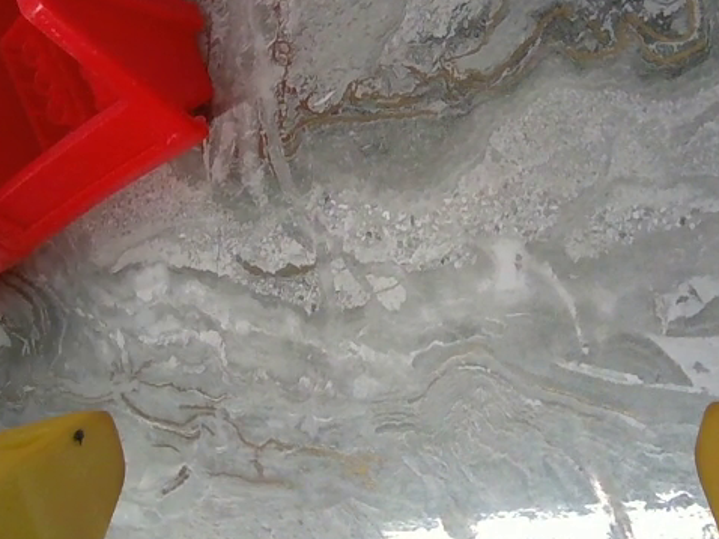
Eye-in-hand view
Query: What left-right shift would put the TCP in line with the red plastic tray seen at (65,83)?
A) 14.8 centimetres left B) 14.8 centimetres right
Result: A
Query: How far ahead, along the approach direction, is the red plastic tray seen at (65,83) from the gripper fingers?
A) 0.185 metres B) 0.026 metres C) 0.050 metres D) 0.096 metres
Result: A
